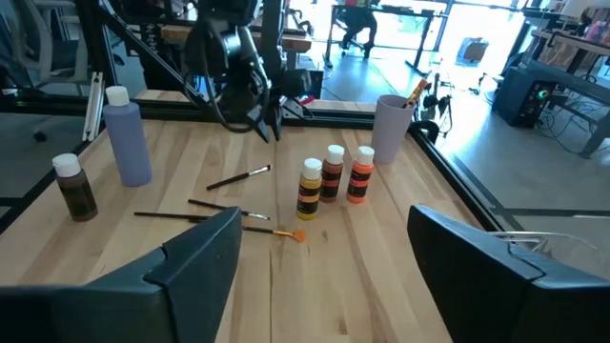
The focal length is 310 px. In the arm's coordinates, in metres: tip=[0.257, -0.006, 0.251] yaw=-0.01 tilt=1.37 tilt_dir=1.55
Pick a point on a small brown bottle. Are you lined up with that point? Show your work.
Small brown bottle: at (72, 181)
Going straight down, the gripper lands: below the image
Gap right in the image ≈ -0.313 m
Gap up in the image ≈ 0.257 m
Image right, in the arm's axes = (cos(yaw), sin(yaw)) = (cos(-0.01), sin(-0.01)) = (1.000, -0.010)
Image up, in the arm's axes = (-sin(yaw), cos(yaw)) = (0.010, 1.000)
Move = gap right · image right + gap up · image up = -0.313 · (1.000, -0.010) + 0.257 · (0.010, 1.000) = (-0.310, 0.260) m
Target = tip + move = (0.257, -0.006) + (-0.310, 0.260) = (-0.053, 0.254) m
Length of the move = √((-0.310)² + 0.260²) = 0.405 m
Lined up (within 0.02 m)? 0.405 ≥ 0.02, so no
